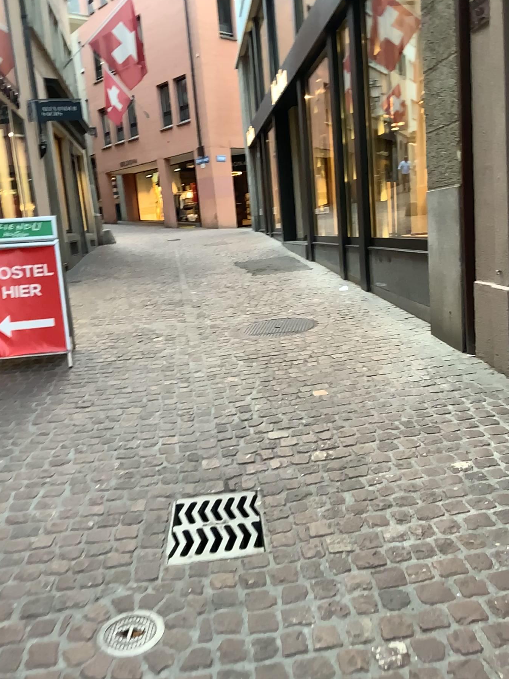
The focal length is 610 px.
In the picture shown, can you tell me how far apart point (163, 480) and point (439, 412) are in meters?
1.50

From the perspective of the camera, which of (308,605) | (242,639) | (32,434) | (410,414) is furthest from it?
(32,434)

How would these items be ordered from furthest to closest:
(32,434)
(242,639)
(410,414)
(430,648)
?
(32,434), (410,414), (242,639), (430,648)

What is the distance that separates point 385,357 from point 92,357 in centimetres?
235

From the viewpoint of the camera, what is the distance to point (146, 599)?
200cm

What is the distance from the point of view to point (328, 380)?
155 inches

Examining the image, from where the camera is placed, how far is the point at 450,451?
2.79 meters

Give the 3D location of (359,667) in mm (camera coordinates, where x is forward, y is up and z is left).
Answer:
(1634, -880, -282)

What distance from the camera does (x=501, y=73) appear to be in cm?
332

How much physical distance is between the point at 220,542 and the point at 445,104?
332 centimetres

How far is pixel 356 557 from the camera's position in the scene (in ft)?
6.92

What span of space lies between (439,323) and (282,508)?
2.57 meters

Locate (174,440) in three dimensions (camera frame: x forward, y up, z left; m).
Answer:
(3.28, -0.54, 0.43)

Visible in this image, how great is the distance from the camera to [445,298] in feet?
14.4

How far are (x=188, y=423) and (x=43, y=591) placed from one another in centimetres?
150

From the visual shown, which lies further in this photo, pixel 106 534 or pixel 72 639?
pixel 106 534

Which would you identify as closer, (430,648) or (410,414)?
(430,648)

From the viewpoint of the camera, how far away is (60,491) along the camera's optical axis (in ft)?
9.20

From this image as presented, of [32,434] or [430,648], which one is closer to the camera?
[430,648]

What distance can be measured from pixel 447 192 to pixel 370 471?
95.7 inches

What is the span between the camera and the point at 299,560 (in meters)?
2.14

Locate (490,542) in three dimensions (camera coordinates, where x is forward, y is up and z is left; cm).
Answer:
(208, -70, -81)

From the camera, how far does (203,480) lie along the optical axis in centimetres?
284
